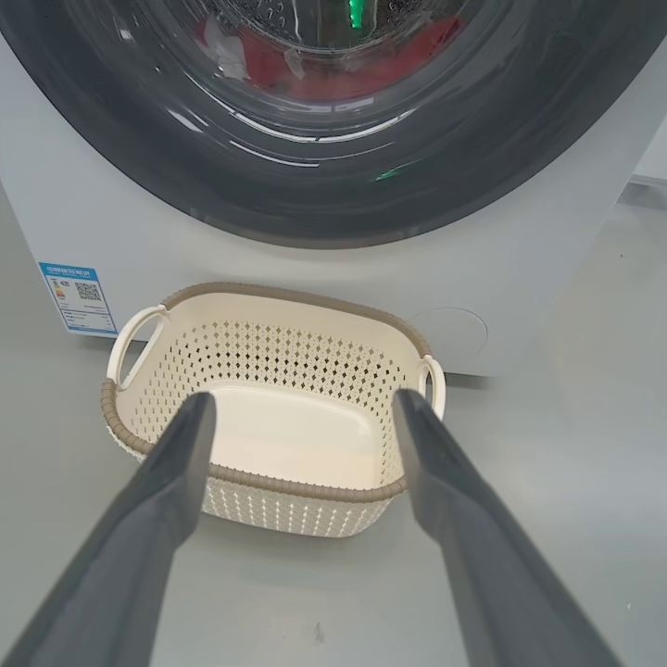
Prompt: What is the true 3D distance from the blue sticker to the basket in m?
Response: It comes to 0.214 m.

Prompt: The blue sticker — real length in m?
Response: Estimated 0.085 m.

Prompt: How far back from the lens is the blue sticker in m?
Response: The blue sticker sits about 0.467 m away.

